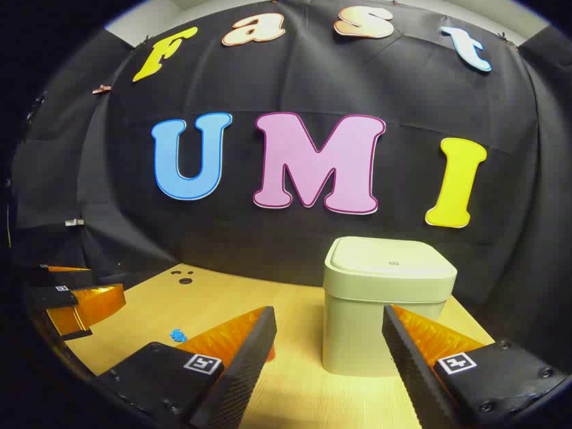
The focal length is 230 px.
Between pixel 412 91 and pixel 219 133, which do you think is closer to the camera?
pixel 412 91

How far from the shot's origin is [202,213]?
2.325ft

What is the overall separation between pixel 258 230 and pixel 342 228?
0.843 ft

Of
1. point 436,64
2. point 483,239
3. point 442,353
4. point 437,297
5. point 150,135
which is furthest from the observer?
point 150,135

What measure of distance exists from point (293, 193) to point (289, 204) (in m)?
0.039

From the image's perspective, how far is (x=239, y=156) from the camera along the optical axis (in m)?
0.612

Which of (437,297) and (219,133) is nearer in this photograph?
(437,297)

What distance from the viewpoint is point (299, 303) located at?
0.630 metres

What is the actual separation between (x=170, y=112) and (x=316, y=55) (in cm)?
49.8

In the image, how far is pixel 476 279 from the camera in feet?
1.767

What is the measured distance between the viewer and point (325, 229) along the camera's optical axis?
0.628 meters

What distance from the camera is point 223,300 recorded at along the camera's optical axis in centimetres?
63.6

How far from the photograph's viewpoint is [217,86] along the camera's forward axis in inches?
21.73

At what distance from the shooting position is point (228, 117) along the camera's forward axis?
1.880ft

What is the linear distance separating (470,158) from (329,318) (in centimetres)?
59.0

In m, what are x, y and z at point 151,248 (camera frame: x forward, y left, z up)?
(0.829, 0.599, -0.158)

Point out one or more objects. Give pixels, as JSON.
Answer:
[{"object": "garbage bin", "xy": [379, 313]}]

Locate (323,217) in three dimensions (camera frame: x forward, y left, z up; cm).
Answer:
(61.6, -10.3, -0.9)
